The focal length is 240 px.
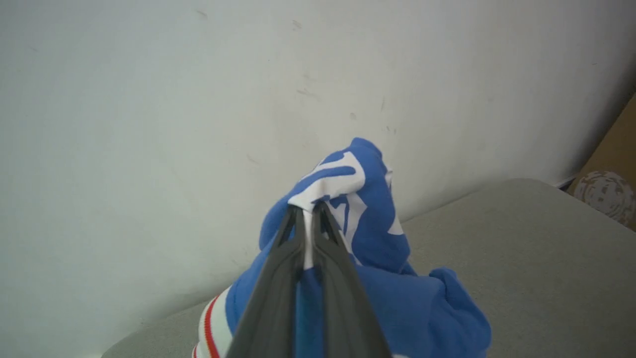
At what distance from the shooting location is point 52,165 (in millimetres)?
335

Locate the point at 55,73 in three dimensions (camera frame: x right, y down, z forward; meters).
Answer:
(-0.313, -0.119, 0.280)

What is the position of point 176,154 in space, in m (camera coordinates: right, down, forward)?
(-0.221, -0.028, 0.389)

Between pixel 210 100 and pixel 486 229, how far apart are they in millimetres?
575

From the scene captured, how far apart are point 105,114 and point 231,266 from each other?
0.413 metres

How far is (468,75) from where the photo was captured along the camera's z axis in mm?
487

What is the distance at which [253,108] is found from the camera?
38.5 centimetres

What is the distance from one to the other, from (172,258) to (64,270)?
0.608ft

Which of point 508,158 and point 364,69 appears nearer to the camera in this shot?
point 364,69

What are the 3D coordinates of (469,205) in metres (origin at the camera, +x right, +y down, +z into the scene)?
(0.361, 0.076, 0.569)

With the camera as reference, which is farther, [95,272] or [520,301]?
[95,272]

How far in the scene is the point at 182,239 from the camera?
49.3 centimetres

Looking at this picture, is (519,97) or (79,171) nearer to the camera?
(79,171)

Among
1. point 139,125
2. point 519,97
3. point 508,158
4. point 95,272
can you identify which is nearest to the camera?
point 139,125

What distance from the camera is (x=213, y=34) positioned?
313 millimetres

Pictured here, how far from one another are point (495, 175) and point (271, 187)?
693 millimetres

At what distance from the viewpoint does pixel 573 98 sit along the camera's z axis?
2.155 feet

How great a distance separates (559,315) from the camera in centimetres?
35.7

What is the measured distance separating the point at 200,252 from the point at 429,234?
0.489 m

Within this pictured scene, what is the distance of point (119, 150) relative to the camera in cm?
35.6

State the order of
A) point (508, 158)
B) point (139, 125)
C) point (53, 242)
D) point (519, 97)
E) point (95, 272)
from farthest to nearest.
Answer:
point (508, 158), point (519, 97), point (95, 272), point (53, 242), point (139, 125)

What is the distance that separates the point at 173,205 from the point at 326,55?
1.205ft

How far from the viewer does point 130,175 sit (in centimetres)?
38.3
